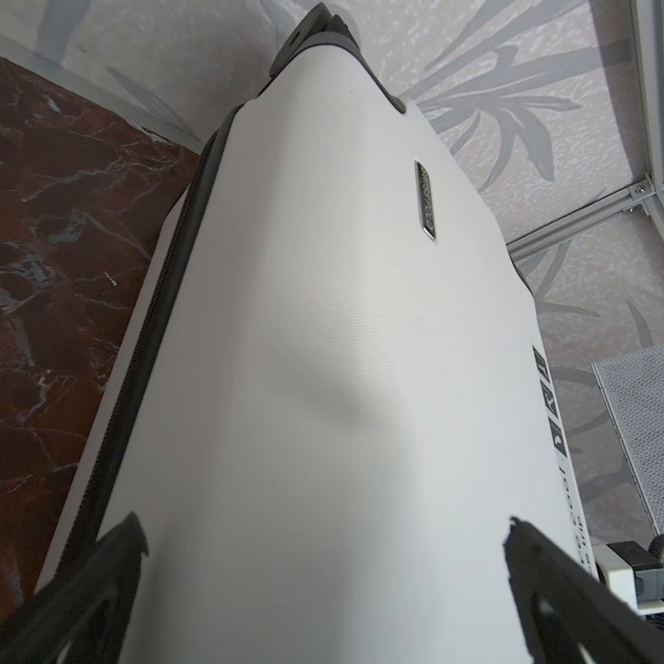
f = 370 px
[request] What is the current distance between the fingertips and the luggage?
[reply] 3.0 cm
